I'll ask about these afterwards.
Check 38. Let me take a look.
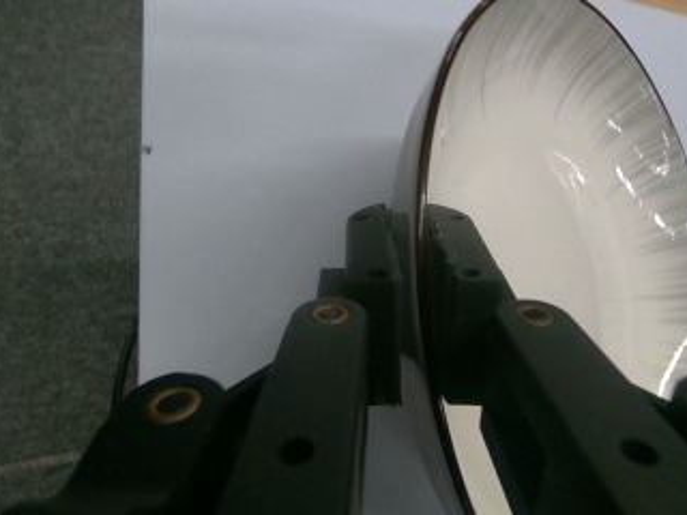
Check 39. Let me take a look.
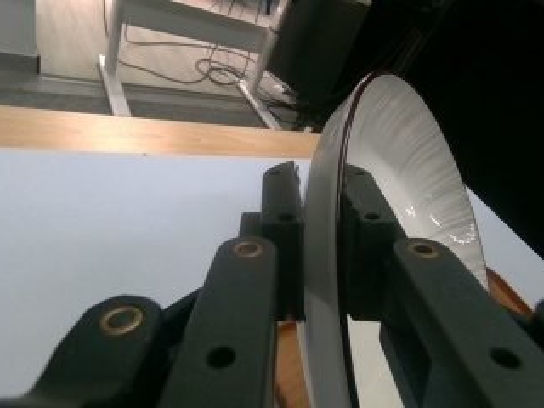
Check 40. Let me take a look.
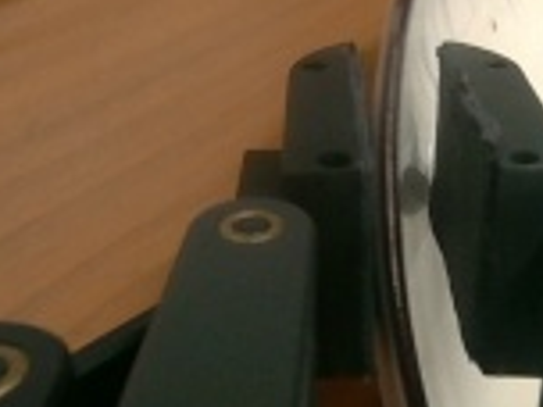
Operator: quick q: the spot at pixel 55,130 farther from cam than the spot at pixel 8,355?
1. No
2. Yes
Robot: 2. Yes
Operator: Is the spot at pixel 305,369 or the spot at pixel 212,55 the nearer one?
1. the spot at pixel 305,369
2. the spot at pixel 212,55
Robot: 1. the spot at pixel 305,369
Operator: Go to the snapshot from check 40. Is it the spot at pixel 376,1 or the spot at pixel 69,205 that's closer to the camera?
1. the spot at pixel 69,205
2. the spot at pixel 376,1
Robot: 1. the spot at pixel 69,205
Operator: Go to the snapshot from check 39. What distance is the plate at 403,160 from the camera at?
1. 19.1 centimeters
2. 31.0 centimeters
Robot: 1. 19.1 centimeters
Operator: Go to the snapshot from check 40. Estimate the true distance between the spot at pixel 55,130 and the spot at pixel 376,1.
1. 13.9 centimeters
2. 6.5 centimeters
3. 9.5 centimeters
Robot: 2. 6.5 centimeters
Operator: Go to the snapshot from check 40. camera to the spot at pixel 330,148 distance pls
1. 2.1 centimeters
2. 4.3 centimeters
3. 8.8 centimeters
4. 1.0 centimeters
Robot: 3. 8.8 centimeters
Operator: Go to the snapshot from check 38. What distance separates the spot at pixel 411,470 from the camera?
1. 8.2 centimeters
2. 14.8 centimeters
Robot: 2. 14.8 centimeters
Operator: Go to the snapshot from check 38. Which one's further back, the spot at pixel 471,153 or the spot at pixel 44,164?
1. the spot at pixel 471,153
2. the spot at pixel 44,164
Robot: 2. the spot at pixel 44,164
